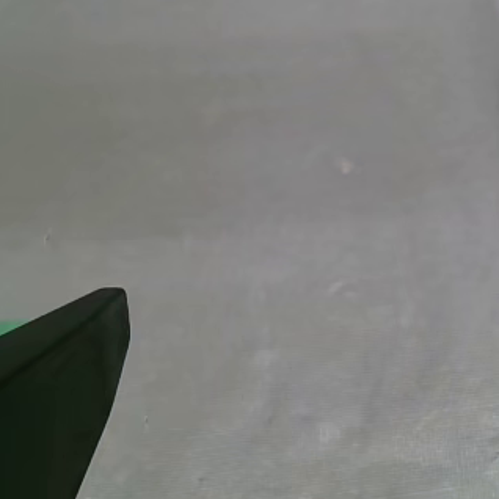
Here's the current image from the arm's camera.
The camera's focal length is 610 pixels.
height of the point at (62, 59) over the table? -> 0.0 centimetres.
